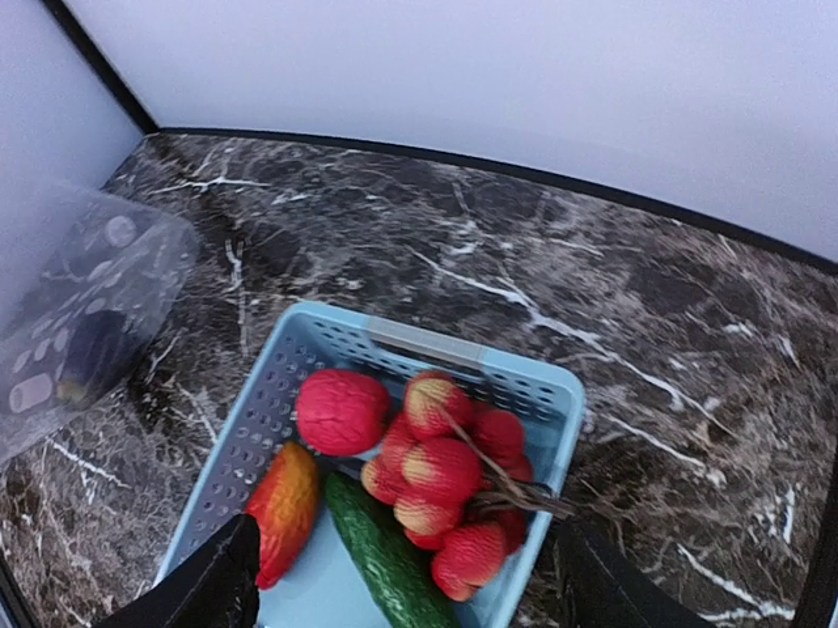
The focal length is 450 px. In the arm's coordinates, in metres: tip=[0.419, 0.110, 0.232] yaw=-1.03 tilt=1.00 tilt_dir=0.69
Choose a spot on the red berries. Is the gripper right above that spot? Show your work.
Red berries: pixel (453, 479)
Going straight down, the gripper lands at: (476, 548)
Offset right in the picture ≈ -0.005 m
Offset up in the picture ≈ 0.034 m
Picture right, in the arm's axes = (cos(yaw), sin(yaw)) = (cos(-1.03), sin(-1.03)) = (0.515, -0.857)
Picture up, in the arm's axes = (-sin(yaw), cos(yaw)) = (0.857, 0.515)
Move = offset right × picture right + offset up × picture up = -0.005 × (0.515, -0.857) + 0.034 × (0.857, 0.515) = (0.027, 0.022) m
Target = tip + move = (0.419, 0.110) + (0.027, 0.022) = (0.446, 0.132) m
Length of the move = √(0.027² + 0.022²) = 0.035 m
Lined up (within 0.02 m)? 0.035 ≥ 0.02, so no
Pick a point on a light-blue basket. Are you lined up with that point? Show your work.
Light-blue basket: pixel (432, 347)
Going straight down, the gripper lands at: (476, 548)
Offset right in the picture ≈ -0.018 m
Offset up in the picture ≈ 0.118 m
Picture right, in the arm's axes = (cos(yaw), sin(yaw)) = (cos(-1.03), sin(-1.03)) = (0.515, -0.857)
Picture up, in the arm's axes = (-sin(yaw), cos(yaw)) = (0.857, 0.515)
Move = offset right × picture right + offset up × picture up = -0.018 × (0.515, -0.857) + 0.118 × (0.857, 0.515) = (0.092, 0.076) m
Target = tip + move = (0.419, 0.110) + (0.092, 0.076) = (0.511, 0.186) m
Length of the move = √(0.092² + 0.076²) = 0.119 m
Lined up (within 0.02 m)? 0.119 ≥ 0.02, so no
